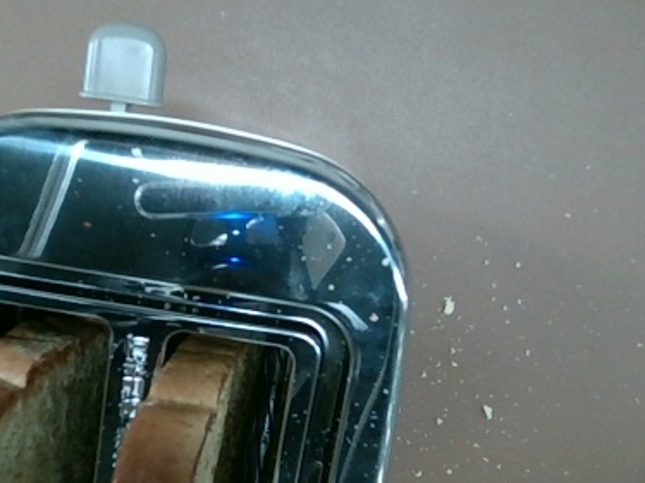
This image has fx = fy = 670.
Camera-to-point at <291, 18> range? Somewhere near 349 mm.
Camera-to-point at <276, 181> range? Somewhere near 178 mm.
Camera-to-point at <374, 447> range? Somewhere near 193 mm.
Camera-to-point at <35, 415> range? Somewhere near 175 mm.
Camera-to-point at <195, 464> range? Somewhere near 151 mm.
